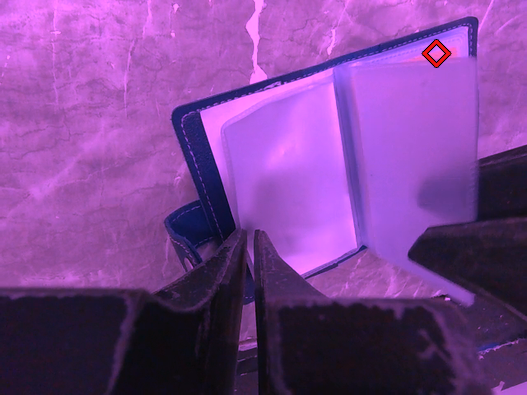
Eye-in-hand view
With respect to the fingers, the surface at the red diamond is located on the right.
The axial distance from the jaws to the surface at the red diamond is 0.071 metres.
